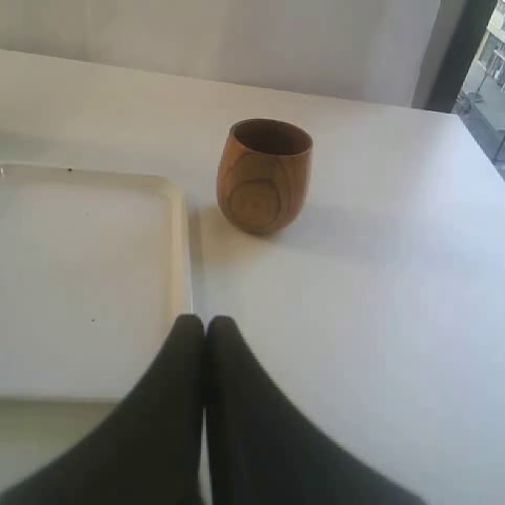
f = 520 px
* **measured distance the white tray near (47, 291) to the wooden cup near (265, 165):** 7.2 inches
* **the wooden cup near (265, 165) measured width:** 2.9 inches
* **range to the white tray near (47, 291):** 13.9 inches
